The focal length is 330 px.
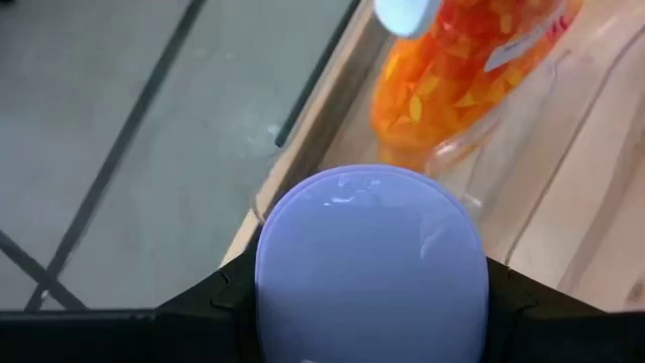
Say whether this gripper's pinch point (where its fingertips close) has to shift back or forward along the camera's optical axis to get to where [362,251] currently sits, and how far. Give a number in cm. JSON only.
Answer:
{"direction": "back", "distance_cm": 4.4}

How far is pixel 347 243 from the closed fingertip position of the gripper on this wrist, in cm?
4.4

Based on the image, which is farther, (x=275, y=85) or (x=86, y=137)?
(x=86, y=137)

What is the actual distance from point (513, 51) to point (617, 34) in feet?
0.734

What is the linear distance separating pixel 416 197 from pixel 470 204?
0.794 ft

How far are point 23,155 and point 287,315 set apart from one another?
6.838ft

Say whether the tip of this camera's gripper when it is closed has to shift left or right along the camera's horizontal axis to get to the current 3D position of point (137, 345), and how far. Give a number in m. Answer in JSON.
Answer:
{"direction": "left", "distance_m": 0.031}

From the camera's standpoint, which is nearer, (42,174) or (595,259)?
(595,259)

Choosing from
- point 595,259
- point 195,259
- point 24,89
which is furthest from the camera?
point 24,89

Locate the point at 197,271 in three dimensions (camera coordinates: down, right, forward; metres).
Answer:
(0.342, -0.503, 1.274)

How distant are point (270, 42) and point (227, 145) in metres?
0.457

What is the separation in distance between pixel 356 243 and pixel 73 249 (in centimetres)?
178.7

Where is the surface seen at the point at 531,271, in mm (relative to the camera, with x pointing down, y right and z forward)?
(72, 170, 266)

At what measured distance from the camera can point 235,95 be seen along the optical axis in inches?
52.54

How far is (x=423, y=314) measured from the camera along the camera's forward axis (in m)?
0.065

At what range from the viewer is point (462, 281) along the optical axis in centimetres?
6.4

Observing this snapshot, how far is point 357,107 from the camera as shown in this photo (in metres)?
0.318

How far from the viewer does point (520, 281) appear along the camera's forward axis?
0.226 ft

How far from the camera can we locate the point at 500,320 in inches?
2.49

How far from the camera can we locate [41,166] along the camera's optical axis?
1.526 metres

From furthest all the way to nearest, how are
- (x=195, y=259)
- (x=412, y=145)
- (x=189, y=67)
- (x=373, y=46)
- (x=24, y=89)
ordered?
1. (x=24, y=89)
2. (x=189, y=67)
3. (x=195, y=259)
4. (x=373, y=46)
5. (x=412, y=145)

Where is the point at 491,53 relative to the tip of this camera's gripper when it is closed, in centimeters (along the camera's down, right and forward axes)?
(-7.5, 6.1, 2.9)

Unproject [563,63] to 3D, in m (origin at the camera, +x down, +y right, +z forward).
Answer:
(-0.105, 0.206, 0.279)

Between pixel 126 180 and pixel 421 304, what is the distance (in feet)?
5.274

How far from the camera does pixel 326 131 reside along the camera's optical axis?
316mm

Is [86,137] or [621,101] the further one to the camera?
[86,137]

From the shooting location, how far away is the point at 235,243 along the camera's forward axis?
1.062 feet
